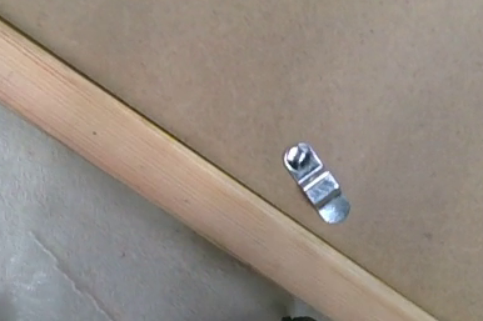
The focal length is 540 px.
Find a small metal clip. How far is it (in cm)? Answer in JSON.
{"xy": [320, 186], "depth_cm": 13.3}
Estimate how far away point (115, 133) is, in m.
0.121
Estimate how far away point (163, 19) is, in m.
0.123
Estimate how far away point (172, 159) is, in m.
0.123
